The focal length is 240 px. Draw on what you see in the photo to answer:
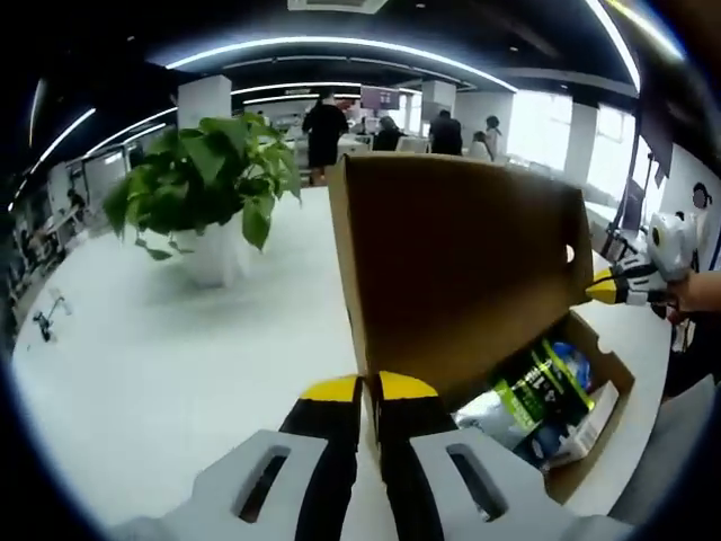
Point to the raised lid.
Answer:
[456, 271]

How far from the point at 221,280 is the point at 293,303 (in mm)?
160

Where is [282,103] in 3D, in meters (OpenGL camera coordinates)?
(-2.353, 4.445, -4.957)

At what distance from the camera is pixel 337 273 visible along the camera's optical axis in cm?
43.4

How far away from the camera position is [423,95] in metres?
5.14

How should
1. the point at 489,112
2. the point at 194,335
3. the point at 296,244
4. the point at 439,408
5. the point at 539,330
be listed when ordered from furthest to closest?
the point at 489,112 > the point at 296,244 > the point at 194,335 > the point at 539,330 > the point at 439,408

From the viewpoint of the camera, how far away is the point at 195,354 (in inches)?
9.99

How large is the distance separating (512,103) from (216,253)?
631.6cm

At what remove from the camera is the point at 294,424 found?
0.07 meters

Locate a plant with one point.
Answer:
[203,179]

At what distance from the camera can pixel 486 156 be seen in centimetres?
267.2

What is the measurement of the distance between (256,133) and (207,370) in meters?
0.38

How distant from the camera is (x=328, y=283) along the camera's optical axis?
1.339 ft

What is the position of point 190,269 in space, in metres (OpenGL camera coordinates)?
(-0.332, -0.003, -0.352)

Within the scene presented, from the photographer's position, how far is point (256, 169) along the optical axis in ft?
1.13

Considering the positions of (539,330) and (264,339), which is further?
(264,339)

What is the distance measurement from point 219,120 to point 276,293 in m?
0.29

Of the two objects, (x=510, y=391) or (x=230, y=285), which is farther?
(x=230, y=285)

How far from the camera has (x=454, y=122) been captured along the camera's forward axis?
2608 mm

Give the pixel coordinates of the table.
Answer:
(147, 361)
